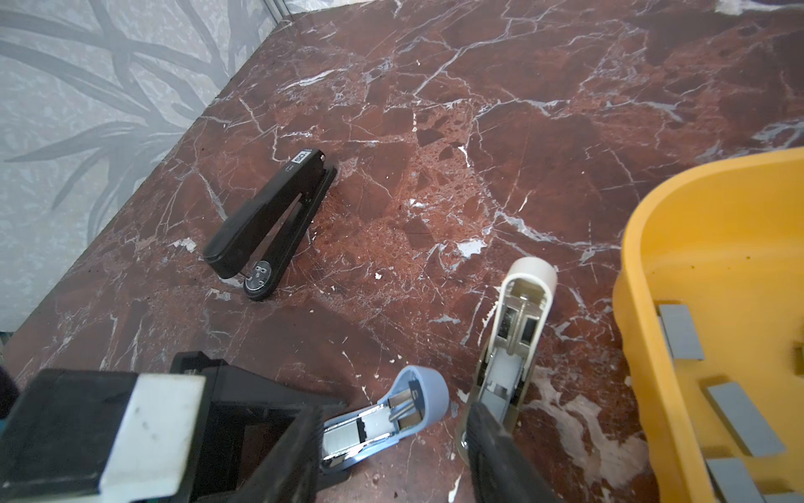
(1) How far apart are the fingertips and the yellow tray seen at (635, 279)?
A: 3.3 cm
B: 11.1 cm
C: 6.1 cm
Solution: B: 11.1 cm
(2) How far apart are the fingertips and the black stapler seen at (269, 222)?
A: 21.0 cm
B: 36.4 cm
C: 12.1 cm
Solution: A: 21.0 cm
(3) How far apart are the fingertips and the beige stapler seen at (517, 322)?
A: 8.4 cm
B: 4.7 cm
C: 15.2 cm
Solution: A: 8.4 cm
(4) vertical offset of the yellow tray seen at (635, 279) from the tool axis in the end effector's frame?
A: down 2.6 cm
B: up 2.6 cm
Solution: B: up 2.6 cm
